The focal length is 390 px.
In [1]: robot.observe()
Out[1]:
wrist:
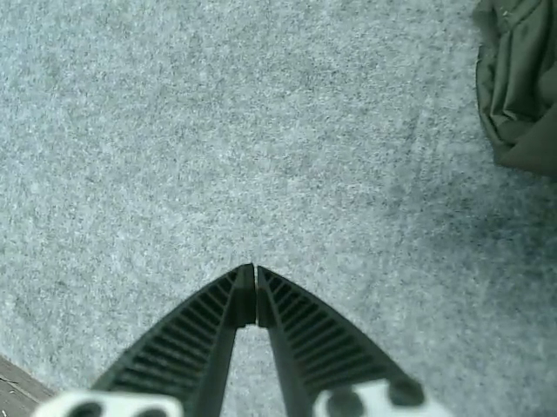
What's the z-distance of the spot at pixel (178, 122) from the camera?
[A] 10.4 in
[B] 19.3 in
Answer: A
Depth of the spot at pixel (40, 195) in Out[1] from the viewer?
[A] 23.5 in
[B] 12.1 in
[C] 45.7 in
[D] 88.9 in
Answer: B
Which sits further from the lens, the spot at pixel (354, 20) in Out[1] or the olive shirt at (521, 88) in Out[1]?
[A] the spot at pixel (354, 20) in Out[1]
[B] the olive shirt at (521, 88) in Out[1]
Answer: A
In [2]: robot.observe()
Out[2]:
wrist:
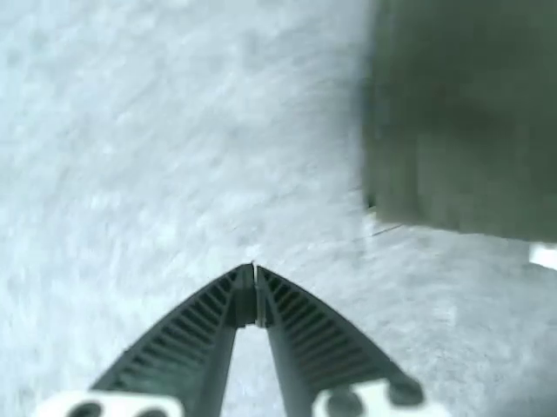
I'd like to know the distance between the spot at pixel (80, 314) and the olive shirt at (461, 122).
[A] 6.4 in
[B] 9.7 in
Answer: B
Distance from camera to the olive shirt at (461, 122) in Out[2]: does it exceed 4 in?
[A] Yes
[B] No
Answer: A
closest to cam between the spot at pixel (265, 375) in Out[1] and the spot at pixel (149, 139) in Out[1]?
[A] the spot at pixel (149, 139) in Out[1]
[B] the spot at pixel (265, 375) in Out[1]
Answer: B
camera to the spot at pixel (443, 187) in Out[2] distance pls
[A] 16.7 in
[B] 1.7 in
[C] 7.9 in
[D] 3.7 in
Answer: C
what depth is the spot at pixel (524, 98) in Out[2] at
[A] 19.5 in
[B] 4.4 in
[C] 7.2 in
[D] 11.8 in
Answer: C
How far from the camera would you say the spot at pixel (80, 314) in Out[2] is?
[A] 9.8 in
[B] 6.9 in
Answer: A
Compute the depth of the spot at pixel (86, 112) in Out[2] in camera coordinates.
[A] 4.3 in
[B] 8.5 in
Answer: B
